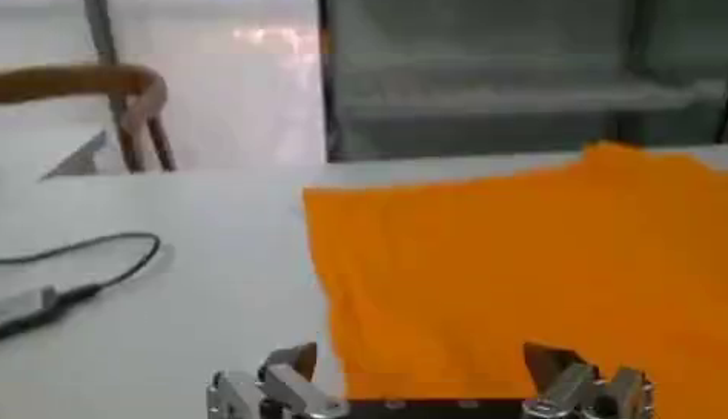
<question>how far away is the spot at pixel <272, 126> from the camera in this shot
[centimetres] Leave out the unit.</question>
<answer>177.1</answer>
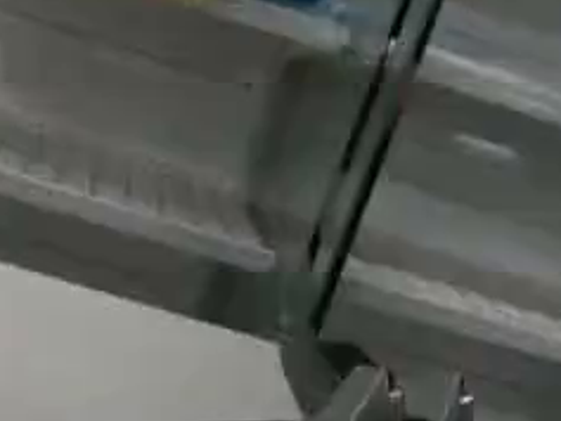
<question>how far away is the spot at pixel <100, 280> from the camera in this shot
[centimetres] Leave out the unit.</question>
<answer>155.2</answer>
